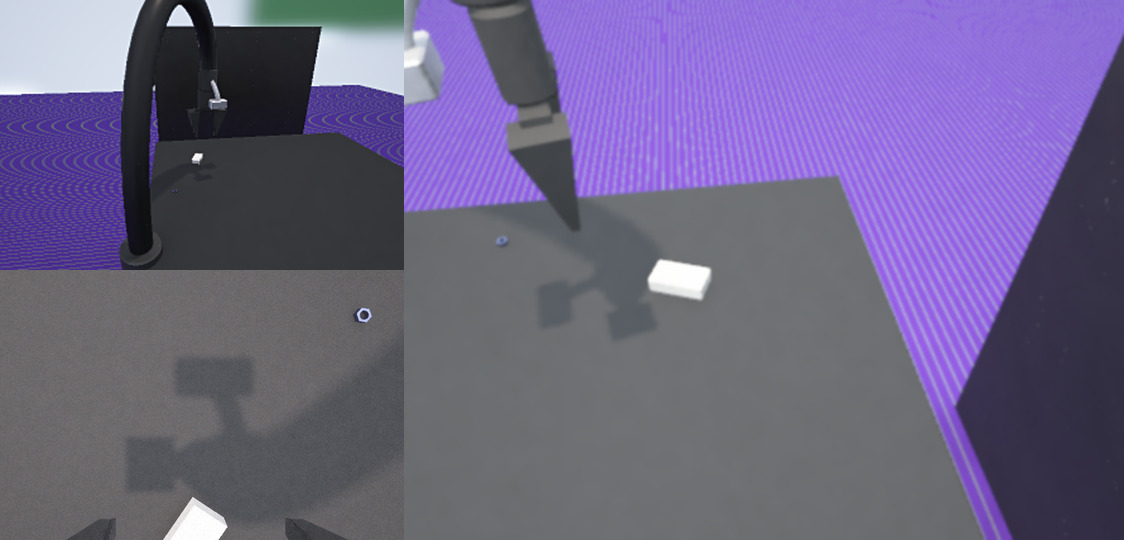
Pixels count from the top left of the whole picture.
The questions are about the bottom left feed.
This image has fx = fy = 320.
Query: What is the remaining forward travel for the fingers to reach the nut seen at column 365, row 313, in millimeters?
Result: 125 millimeters
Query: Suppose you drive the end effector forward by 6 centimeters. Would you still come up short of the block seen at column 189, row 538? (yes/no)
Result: Yes
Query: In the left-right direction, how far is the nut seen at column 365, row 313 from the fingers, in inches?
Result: 5.2 inches right
